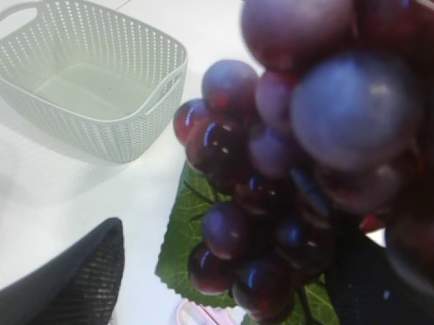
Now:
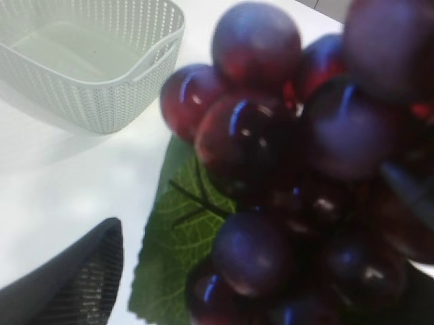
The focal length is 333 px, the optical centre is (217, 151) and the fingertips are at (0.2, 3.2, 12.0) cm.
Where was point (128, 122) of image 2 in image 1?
[144, 150]
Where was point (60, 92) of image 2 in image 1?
[83, 131]
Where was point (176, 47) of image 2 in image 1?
[181, 79]
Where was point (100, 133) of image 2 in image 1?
[119, 162]
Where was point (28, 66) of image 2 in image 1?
[53, 111]
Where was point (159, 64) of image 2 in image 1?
[167, 96]
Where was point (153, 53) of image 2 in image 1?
[161, 87]
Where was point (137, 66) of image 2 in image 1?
[148, 101]
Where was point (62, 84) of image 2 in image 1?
[84, 124]
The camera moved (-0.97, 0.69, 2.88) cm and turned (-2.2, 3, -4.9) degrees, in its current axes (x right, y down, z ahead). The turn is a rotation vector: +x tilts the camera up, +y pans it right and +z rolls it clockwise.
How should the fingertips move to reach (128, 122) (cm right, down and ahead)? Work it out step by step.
Same point in image 1: (144, 150)
Lens distortion: small
Without the rotation = (144, 150) rotated by (2.2, -3, 4.9) degrees = (126, 130)
Parallax in y = 130 − 122 = 8 px, too small to triangulate
Depth ≈ 35.4 cm
Right of the camera = (x − centre x) × depth ÷ focal length = (128 − 217) × 35.4 ÷ 333 = -9.5 cm
Down from the camera = (y − centre y) × depth ÷ focal length = (122 − 151) × 35.4 ÷ 333 = -3.1 cm
From the fingertips = (right, down, depth) − fingertips = (-9.5, -3.1, 35.4) − (0.2, 3.2, 12.0) = (-9.7, -6.3, 23.4) cm
Between the fingers? no
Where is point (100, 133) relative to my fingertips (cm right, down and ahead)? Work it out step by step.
Same point in image 1: (119, 162)
Lens distortion: small
Without the rotation = (119, 162) rotated by (2.2, -3, 4.9) degrees = (100, 140)
Parallax in y = 140 − 133 = 7 px, too small to triangulate
Depth ≈ 34.4 cm
Right of the camera = (x − centre x) × depth ÷ focal length = (100 − 217) × 34.4 ÷ 333 = -12.1 cm
Down from the camera = (y − centre y) × depth ÷ focal length = (133 − 151) × 34.4 ÷ 333 = -1.9 cm
From the fingertips = (right, down, depth) − fingertips = (-12.1, -1.9, 34.4) − (0.2, 3.2, 12.0) = (-12.3, -5.1, 22.4) cm
Between the fingers? no
